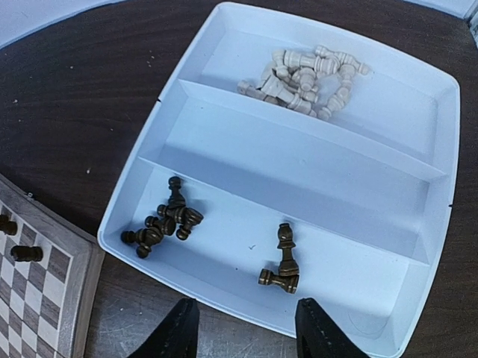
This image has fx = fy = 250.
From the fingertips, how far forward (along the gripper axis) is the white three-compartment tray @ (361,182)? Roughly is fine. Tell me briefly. The white three-compartment tray: 0.13 m.
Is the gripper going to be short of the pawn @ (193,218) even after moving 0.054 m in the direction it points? yes
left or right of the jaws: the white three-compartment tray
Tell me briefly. The white three-compartment tray? right.
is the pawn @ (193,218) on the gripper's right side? no
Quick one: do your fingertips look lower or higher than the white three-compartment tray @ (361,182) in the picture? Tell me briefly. In the picture, the fingertips appear lower than the white three-compartment tray @ (361,182).
